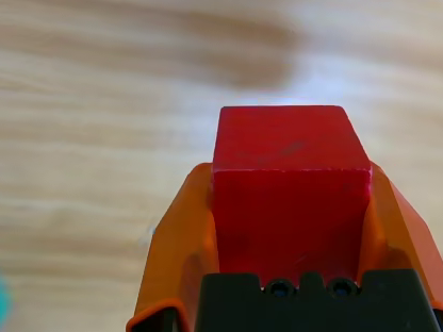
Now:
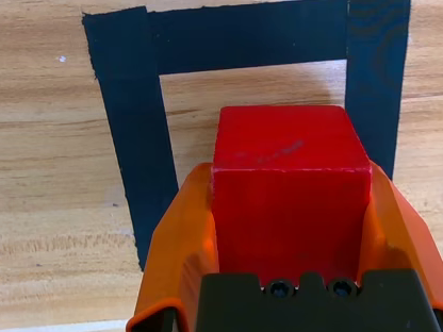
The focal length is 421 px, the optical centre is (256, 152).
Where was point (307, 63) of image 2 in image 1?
hidden
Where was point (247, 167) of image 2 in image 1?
moved
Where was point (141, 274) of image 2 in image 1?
out of view
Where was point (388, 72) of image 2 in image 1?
hidden
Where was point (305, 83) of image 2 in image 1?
hidden
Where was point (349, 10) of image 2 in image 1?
hidden
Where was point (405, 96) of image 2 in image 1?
hidden
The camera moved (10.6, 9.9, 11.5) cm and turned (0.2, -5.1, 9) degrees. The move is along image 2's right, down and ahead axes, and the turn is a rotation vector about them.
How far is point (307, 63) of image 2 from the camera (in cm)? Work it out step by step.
Match in image 1: hidden, so can't triangulate
Estimated depth ≈ 13.9 cm
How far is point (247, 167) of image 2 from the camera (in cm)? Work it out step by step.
Match in image 1: it moved, so can't triangulate
Estimated depth ≈ 10.1 cm
